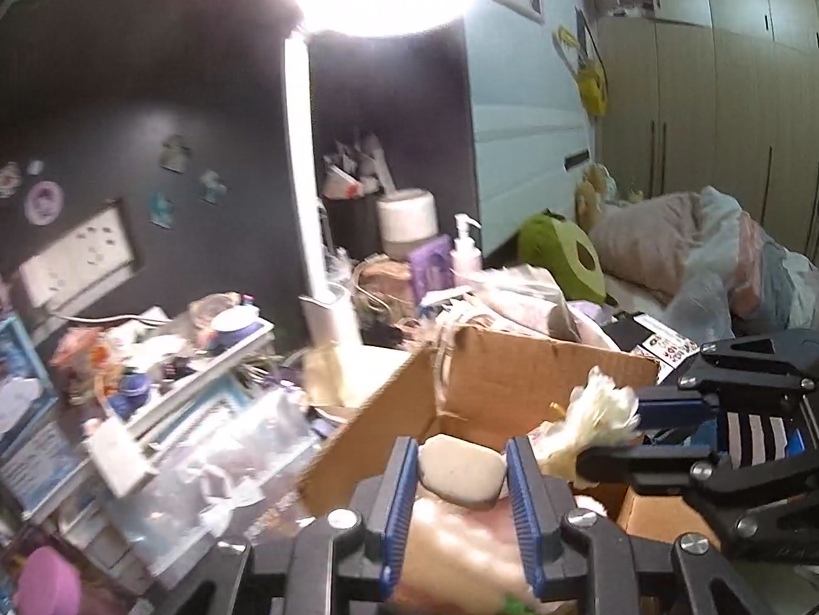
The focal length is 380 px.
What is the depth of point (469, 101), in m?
0.47
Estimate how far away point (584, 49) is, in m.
1.61
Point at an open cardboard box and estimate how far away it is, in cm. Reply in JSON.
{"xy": [526, 363], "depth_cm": 26.1}
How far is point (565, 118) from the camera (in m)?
1.33
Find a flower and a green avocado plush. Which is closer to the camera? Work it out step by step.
Flower: pixel (597, 419), depth ~ 14.4 cm
Green avocado plush: pixel (566, 255), depth ~ 84.7 cm
Compare the depths: 14.4 < 84.7
Answer: flower
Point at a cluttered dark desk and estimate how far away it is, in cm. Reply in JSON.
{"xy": [173, 363], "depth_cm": 28.1}
